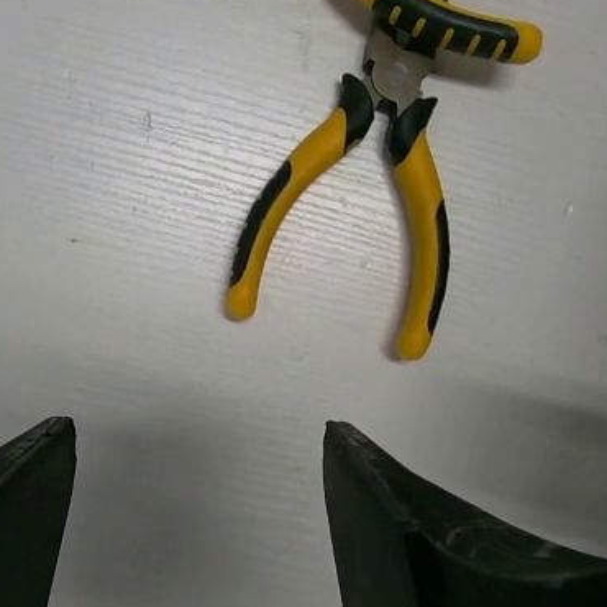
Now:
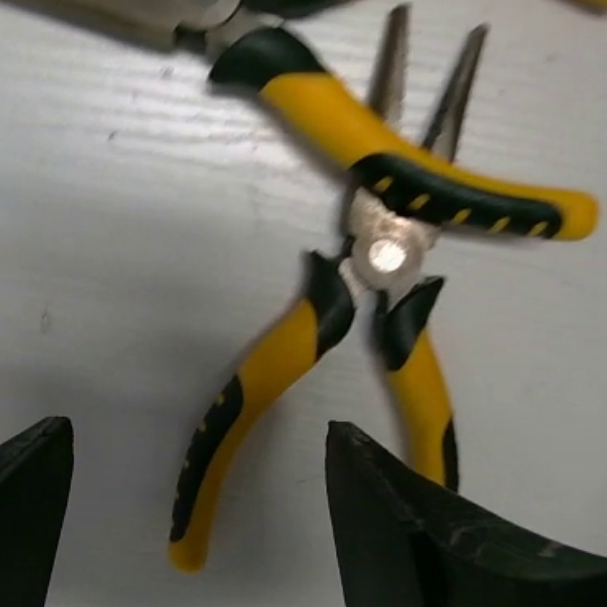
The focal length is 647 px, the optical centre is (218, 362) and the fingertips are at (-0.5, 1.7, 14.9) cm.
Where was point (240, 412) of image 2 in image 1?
[288, 182]
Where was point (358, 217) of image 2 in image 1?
[377, 48]
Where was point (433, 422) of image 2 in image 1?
[429, 199]
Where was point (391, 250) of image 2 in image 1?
[399, 71]
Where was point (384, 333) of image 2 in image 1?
[393, 135]
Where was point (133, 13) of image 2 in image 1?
out of view
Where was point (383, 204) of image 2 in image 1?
[395, 39]
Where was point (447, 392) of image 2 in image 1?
[439, 180]
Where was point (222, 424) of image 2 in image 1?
[274, 191]
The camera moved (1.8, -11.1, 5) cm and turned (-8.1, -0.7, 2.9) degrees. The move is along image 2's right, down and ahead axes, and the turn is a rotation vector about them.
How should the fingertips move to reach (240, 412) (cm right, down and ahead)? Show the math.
Same point in image 1: (288, 182)
Lens distortion: small
With the camera's turn undone = (288, 182) rotated by (8.1, 0.7, -2.9) degrees = (288, 75)
Parallax in y = 75 - 412 = -337 px
Pixels from centre = 75 - 362 = -287 px
Depth = (focal length × move down - pixels from centre × move ahead) / parallax = (647 × (-11.1) - (-287) × 5) / (-337) = (-7181.7 - (-1435)) / (-337) = -5746.7 / (-337) = 17.1 cm
Right of the camera = (x - centre x) × depth / focal length = (240 - 218) × 17.1 / 647 = 0.6 cm
Down from the camera = (y - centre y) × depth / focal length = (412 - 362) × 17.1 / 647 = 1.3 cm
From the fingertips = (right, down, depth) - fingertips = (0.6, 1.3, 17.1) - (-0.5, 1.7, 14.9) = (1.1, -0.4, 2.2) cm
Would the fingertips close on that exact spot? no
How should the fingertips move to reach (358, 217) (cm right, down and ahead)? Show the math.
Same point in image 1: (377, 48)
Lens distortion: small
With the camera's turn undone = (377, 48) rotated by (8.1, 0.7, -2.9) degrees = (380, -84)
Parallax in y = -84 - 217 = -301 px
Pixels from centre = -84 - 362 = -446 px
Depth = (focal length × move down - pixels from centre × move ahead) / parallax = (647 × (-11.1) - (-446) × 5) / (-301) = (-7181.7 - (-2230)) / (-301) = -4951.7 / (-301) = 16.5 cm
Right of the camera = (x - centre x) × depth / focal length = (358 - 218) × 16.5 / 647 = 3.6 cm
Down from the camera = (y - centre y) × depth / focal length = (217 - 362) × 16.5 / 647 = -3.7 cm
From the fingertips = (right, down, depth) - fingertips = (3.6, -3.7, 16.5) - (-0.5, 1.7, 14.9) = (4.1, -5.4, 1.6) cm
Would the fingertips close on that exact spot? no
